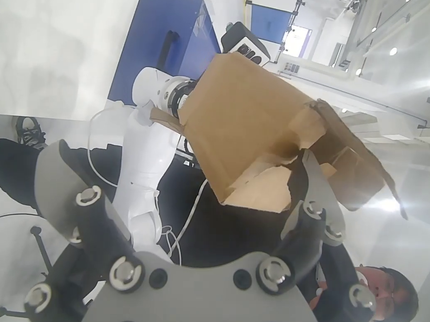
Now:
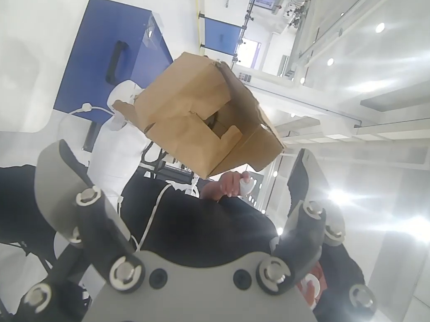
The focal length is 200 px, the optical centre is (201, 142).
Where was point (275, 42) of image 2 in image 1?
[329, 28]
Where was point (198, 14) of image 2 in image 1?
[245, 1]
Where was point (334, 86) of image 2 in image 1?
[397, 79]
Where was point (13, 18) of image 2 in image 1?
[72, 10]
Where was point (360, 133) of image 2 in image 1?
[424, 134]
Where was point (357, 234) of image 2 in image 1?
[408, 249]
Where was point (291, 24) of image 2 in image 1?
[349, 8]
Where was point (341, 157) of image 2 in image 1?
[399, 161]
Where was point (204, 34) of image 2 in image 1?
[250, 22]
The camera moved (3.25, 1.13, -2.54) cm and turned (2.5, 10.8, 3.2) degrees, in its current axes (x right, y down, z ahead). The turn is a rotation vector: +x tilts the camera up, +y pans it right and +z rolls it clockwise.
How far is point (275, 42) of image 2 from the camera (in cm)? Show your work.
In image 1: (329, 28)
Lens distortion: too large to triangulate
Estimated depth ~ 626.1 cm
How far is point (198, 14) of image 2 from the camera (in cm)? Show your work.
In image 1: (245, 1)
Lens distortion: too large to triangulate
Estimated depth ~ 466.7 cm
